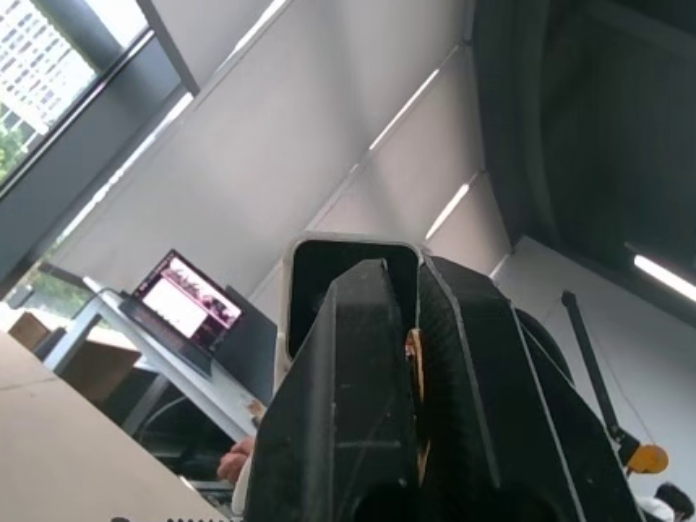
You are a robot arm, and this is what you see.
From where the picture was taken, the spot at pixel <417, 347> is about 8.5 cm away.
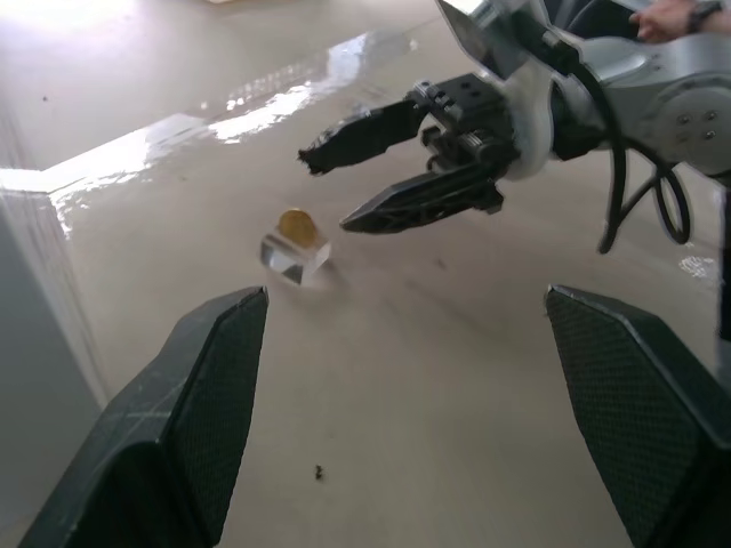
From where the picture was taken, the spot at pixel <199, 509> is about 6.2 cm away.
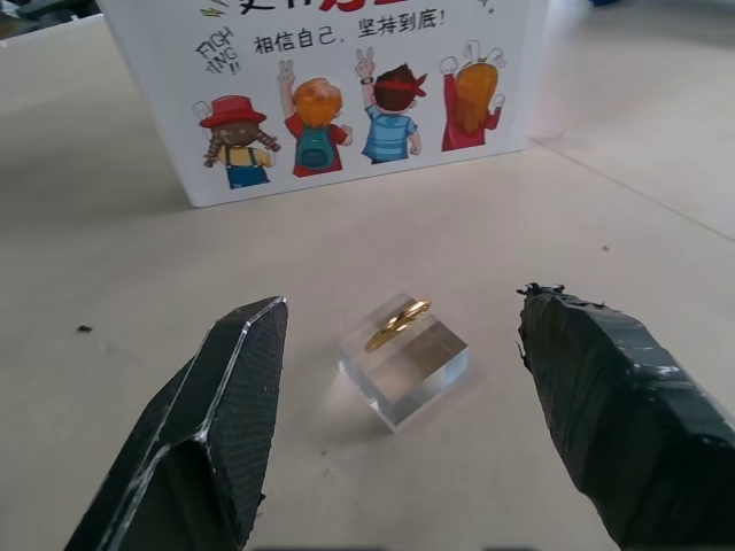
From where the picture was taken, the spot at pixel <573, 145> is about 21.4 cm away.
